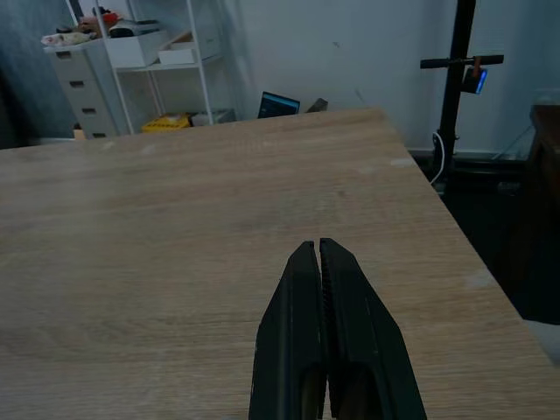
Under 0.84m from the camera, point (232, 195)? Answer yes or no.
Yes
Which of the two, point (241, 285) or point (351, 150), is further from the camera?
Point (351, 150)
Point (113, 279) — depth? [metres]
0.294m
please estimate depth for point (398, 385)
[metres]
0.062m
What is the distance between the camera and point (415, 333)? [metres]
0.214m
